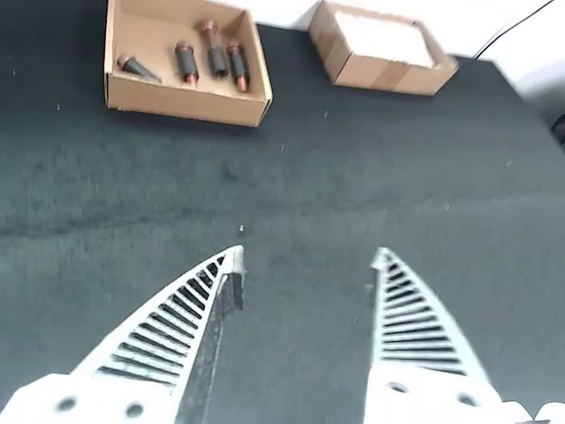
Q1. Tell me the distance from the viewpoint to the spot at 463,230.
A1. 47.9 centimetres, roughly.

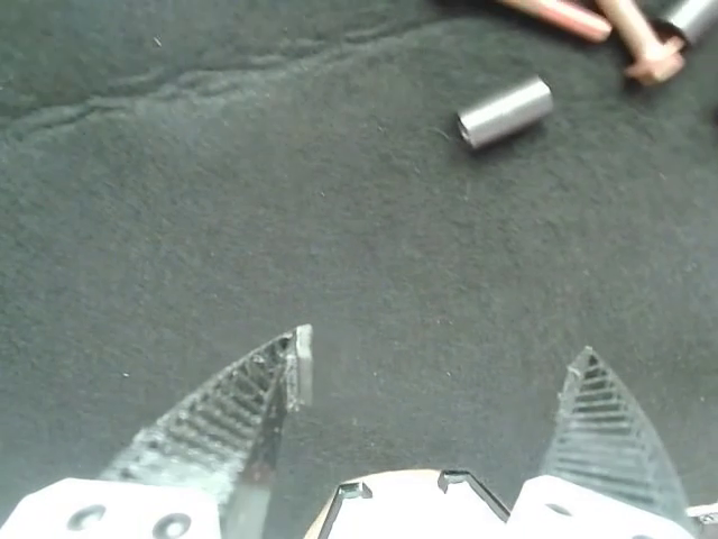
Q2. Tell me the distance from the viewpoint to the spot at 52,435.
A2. 26.2 centimetres, roughly.

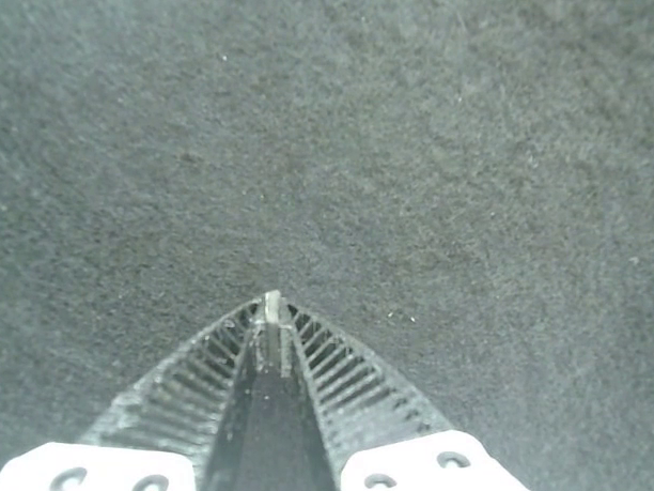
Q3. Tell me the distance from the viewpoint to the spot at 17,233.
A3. 12.8 centimetres, roughly.

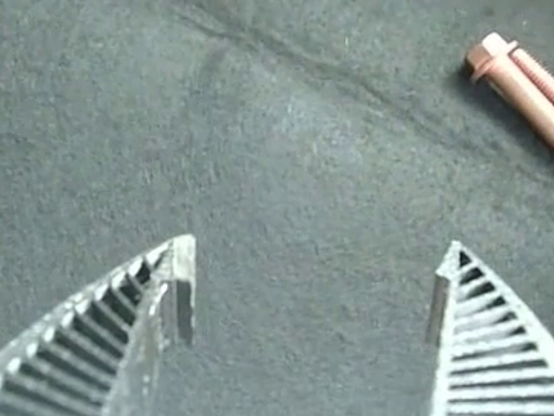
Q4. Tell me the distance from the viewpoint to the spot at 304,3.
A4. 25.7 centimetres, roughly.

